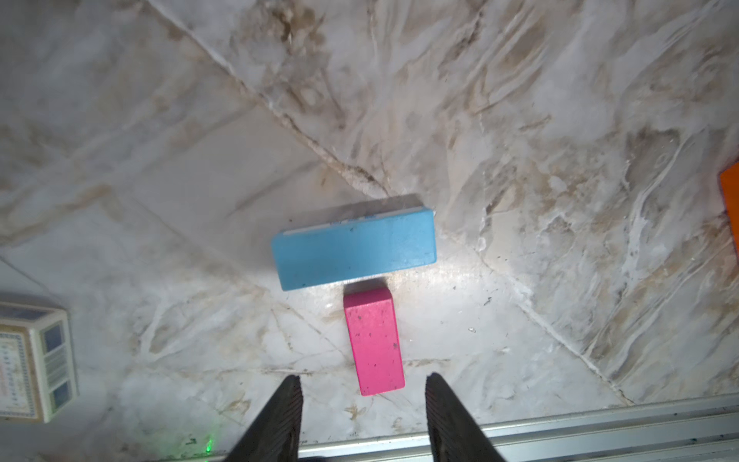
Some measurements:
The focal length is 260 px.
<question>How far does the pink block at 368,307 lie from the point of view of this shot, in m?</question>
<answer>roughly 0.145 meters</answer>
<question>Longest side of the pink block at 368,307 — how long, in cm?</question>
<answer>roughly 6.1 centimeters</answer>
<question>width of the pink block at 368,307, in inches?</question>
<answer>roughly 1.1 inches</answer>
